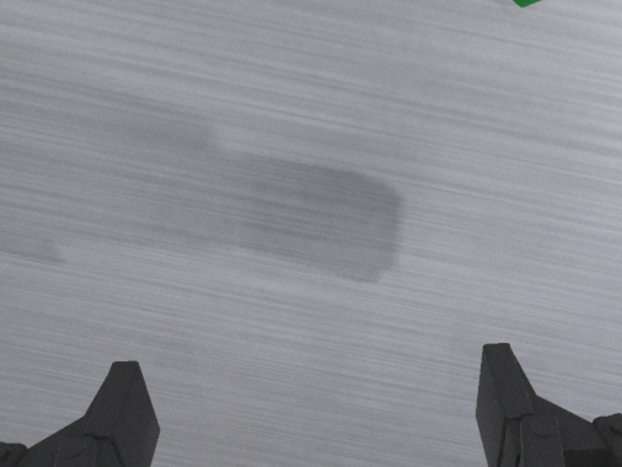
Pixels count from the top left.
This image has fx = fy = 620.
Between the point at column 176, row 37 and the point at column 488, row 296, which is nearer the lens? Answer: the point at column 176, row 37
what is distance of the point at column 523, row 279 to the camera Answer: approximately 171 millimetres
Give me the depth of the point at column 119, row 239. Answer: approximately 184 millimetres
I want to know how far the point at column 582, row 1 is from the camera. Answer: approximately 124 millimetres
the depth at the point at column 248, row 322? Answer: approximately 198 millimetres
What's the as-the-crow-flies distance from the point at column 582, row 1 to the point at column 248, row 322? Answer: approximately 129 millimetres
